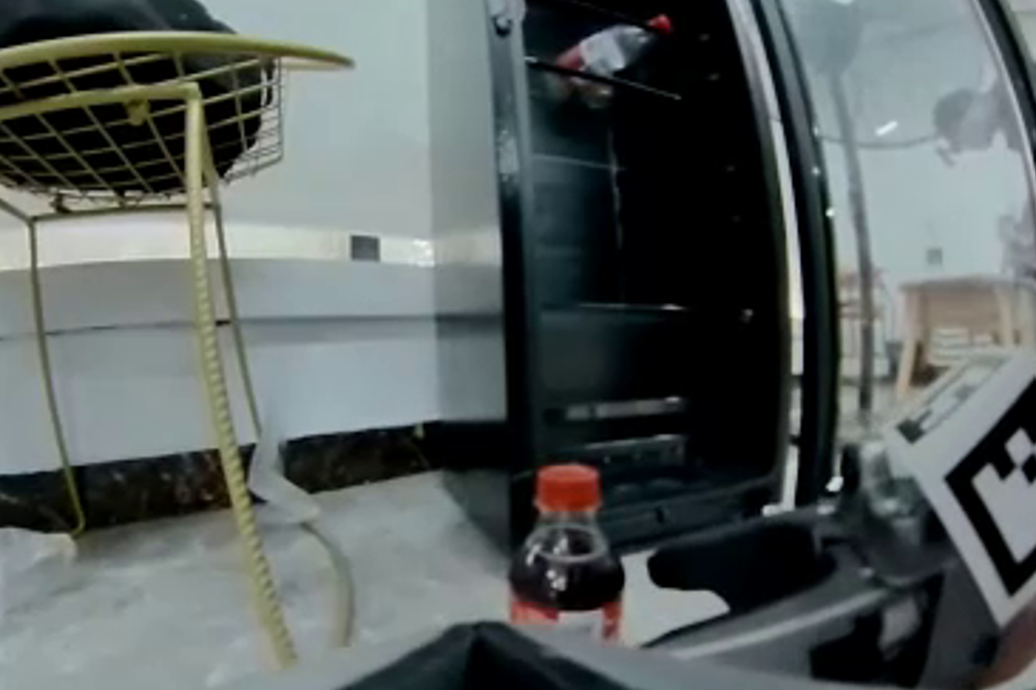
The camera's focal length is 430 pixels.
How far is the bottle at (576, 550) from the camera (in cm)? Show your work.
Physical size: about 4.5 cm
Edges: (518, 550), (611, 550)
Apparent size = 611 - 518 = 93 px
Distance = focal length * physical size / apparent size = 430 * 4.5 / 93 = 20.8 cm
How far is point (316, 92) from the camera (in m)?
0.851
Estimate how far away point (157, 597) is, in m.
0.351
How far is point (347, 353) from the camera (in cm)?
69.2
